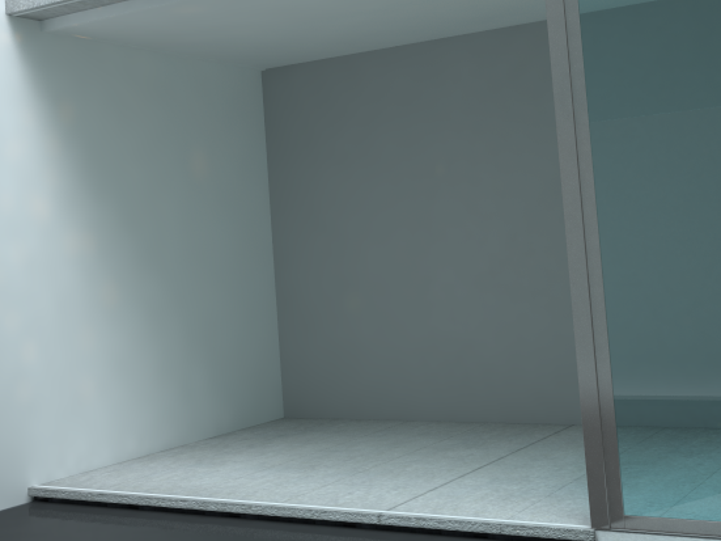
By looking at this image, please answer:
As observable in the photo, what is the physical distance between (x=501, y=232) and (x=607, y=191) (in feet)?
7.55

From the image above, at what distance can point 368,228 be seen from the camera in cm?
637

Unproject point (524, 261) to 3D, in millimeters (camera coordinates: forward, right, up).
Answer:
(5948, 818, 51)

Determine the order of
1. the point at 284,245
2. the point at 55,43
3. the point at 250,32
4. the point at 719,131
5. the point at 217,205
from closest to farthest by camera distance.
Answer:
the point at 719,131
the point at 55,43
the point at 250,32
the point at 217,205
the point at 284,245

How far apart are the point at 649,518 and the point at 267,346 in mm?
3231

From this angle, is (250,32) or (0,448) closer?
(0,448)

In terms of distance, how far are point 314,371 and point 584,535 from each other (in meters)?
2.98

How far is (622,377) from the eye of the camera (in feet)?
12.2

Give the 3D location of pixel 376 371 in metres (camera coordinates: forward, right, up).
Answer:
(6.39, 0.08, -0.54)

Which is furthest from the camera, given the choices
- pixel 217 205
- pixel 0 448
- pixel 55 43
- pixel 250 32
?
pixel 217 205

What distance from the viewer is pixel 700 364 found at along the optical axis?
3.59 m

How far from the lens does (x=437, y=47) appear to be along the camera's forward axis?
612 centimetres

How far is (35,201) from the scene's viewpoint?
504 centimetres

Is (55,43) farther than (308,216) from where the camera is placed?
No

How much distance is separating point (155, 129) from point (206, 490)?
77.8 inches

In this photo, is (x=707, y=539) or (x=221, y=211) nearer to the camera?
(x=707, y=539)

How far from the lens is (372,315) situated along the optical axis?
6386mm

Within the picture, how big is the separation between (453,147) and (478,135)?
0.15 meters

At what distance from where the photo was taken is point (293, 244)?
6608mm

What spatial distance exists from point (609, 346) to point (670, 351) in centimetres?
19

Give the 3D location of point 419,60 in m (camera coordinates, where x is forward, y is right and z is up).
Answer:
(6.17, 0.32, 1.12)

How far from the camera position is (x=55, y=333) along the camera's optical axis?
5117 mm

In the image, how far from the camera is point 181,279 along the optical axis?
5925mm
